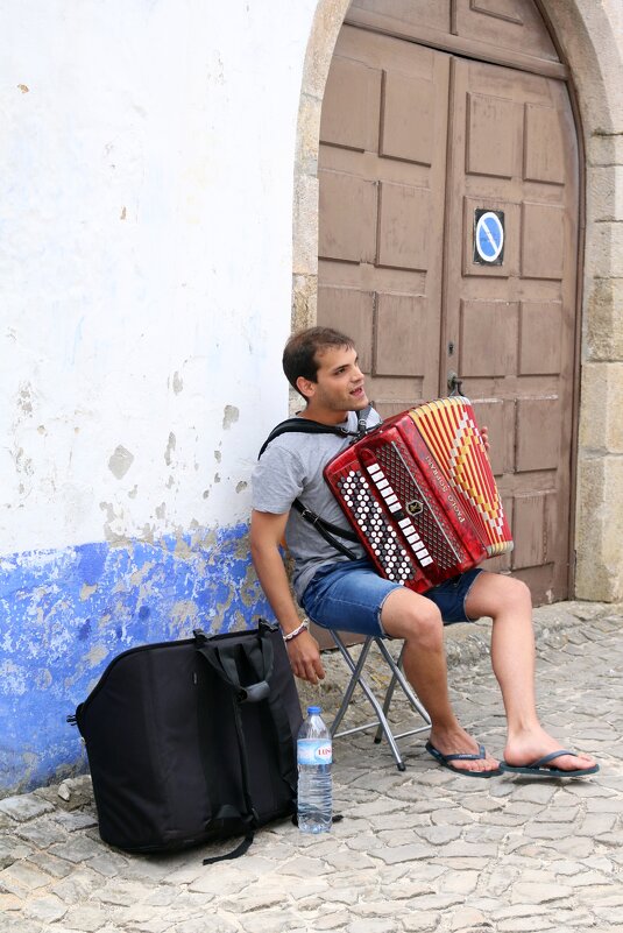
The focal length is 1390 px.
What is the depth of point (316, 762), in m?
3.943
